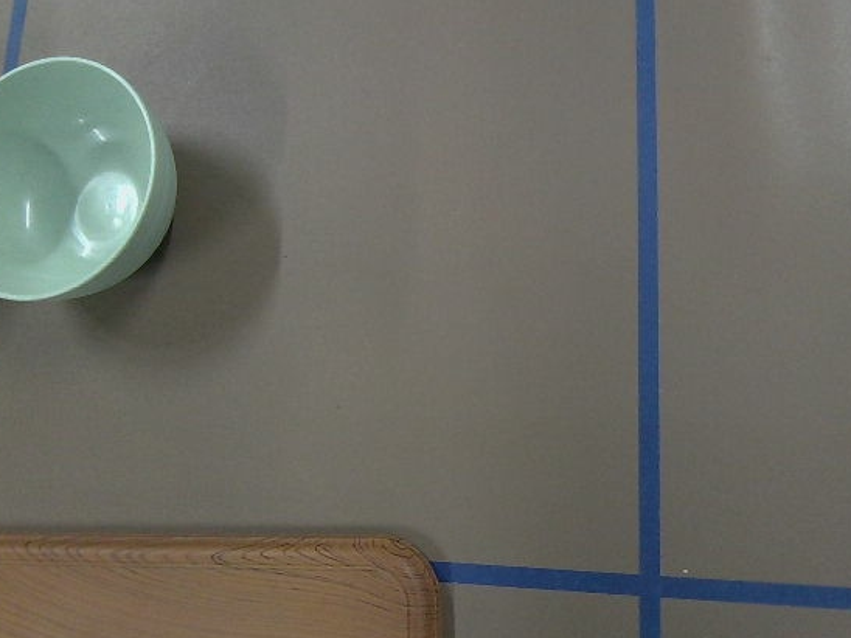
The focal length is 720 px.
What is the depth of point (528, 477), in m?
0.365
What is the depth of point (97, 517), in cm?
40.4
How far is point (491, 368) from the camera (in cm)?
37.7
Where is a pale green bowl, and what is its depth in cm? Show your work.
Position in the image: (64, 179)
Edges: (76, 58), (76, 297)
Span in the image = 297 - 58 = 239 px
Real span: about 13.3 cm
Distance = focal length * real span / span in the image = 720 * 13.3 / 239 = 40.1 cm
